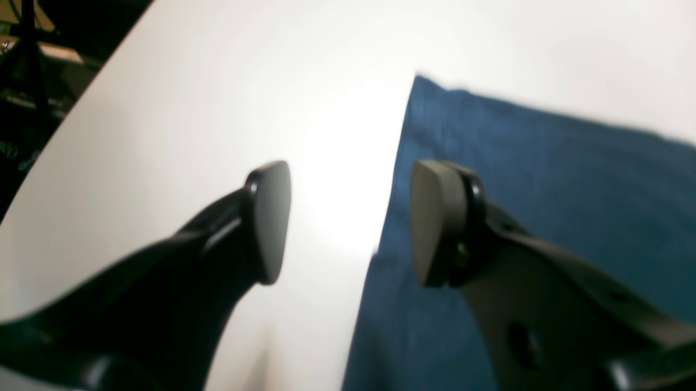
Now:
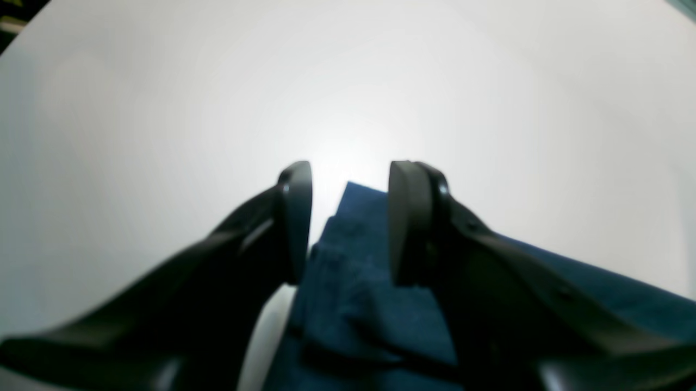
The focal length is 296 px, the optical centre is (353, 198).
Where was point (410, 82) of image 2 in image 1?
[453, 81]
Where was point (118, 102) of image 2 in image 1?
[207, 127]
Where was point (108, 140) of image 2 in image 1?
[206, 161]
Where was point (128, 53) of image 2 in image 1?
[207, 83]
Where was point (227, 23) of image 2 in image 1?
[283, 44]
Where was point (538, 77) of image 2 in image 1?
[580, 61]
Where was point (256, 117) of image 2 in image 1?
[320, 129]
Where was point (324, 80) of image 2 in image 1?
[374, 88]
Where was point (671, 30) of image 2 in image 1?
out of view
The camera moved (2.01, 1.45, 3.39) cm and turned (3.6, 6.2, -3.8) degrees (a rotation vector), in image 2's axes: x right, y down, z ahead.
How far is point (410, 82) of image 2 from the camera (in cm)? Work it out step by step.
Match in image 1: (453, 81)
Lens distortion: small
With the camera's turn undone = (453, 81) rotated by (-3.6, -6.2, 3.8) degrees = (423, 111)
Parallax in y = 111 - 82 = 29 px
Pixels from centre = 111 - 198 = -87 px
Depth = (focal length * move down - pixels from centre * move ahead) / parallax = (296 * 1.45 - (-87) * 3.39) / 29 = (429.2 - (-294.93)) / 29 = 724.13 / 29 = 25.0 cm
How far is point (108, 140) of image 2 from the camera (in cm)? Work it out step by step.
Match in image 1: (206, 161)
Lens distortion: small
With the camera's turn undone = (206, 161) rotated by (-3.6, -6.2, 3.8) degrees = (167, 167)
Parallax in x = 167 - 108 = 59 px
Pixels from centre = 167 - 353 = -186 px
Depth = (focal length * move right - pixels from centre * move ahead) / parallax = (296 * 2.01 - (-186) * 3.39) / 59 = (594.96 - (-630.54)) / 59 = 1225.5 / 59 = 20.8 cm
